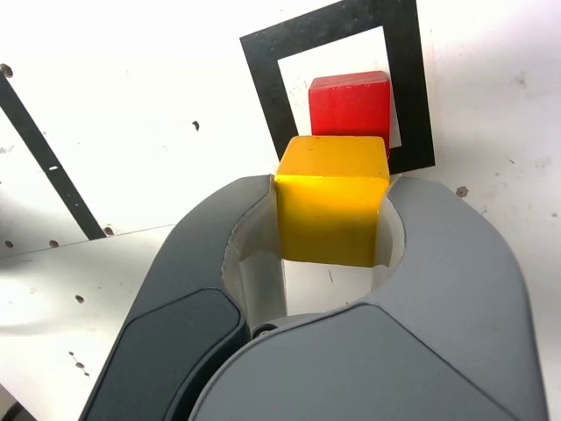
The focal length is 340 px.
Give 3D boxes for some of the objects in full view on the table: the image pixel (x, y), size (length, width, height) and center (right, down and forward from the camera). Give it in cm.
red cube: [358, 103], [3.9, 3.5, 4.4], [3.8, -5.7, 18.9] cm

